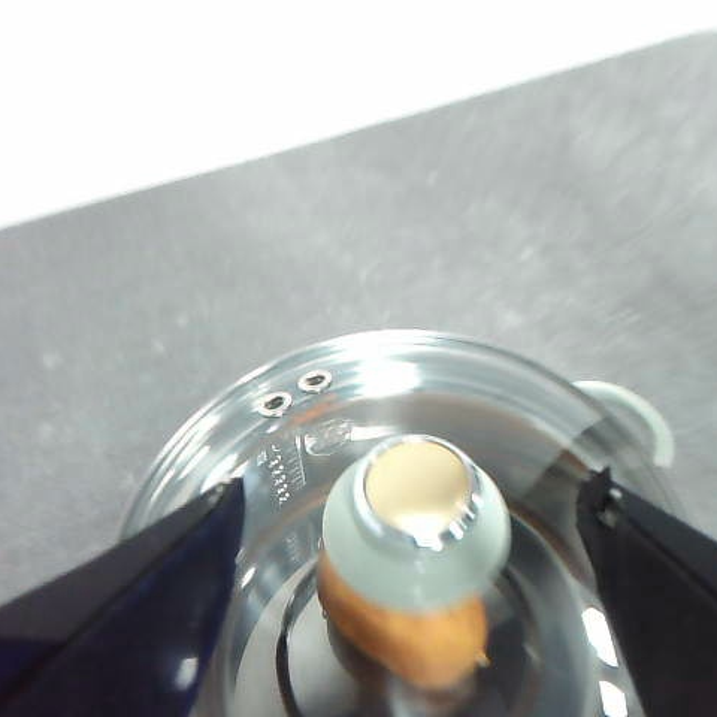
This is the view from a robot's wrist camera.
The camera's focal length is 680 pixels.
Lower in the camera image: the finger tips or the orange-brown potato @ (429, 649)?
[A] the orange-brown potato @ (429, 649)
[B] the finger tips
A

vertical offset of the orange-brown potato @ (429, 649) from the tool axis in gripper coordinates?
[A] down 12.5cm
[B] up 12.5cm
A

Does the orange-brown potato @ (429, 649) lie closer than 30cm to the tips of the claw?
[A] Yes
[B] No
A

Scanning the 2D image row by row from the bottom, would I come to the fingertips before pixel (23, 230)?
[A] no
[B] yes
B

